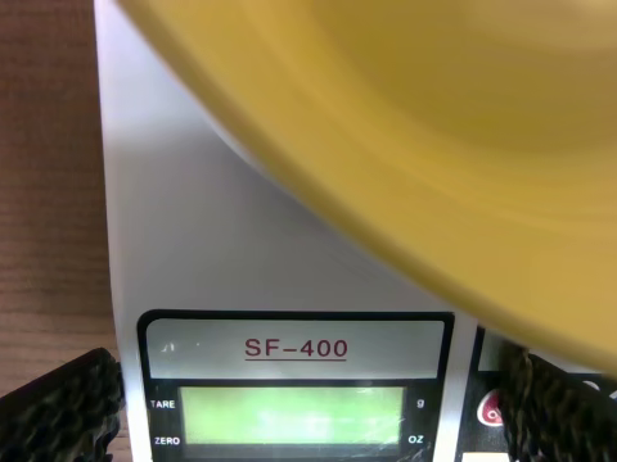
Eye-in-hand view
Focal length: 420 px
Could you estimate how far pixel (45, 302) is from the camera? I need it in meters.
Around 0.109 meters.
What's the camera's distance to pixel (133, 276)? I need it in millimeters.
About 87 millimeters from the camera.
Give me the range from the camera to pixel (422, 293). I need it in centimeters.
8.8 centimeters, roughly.
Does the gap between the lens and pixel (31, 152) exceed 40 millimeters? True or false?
True
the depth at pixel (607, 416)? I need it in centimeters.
It's roughly 6.6 centimeters from the lens.
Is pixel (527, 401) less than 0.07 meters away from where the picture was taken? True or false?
False
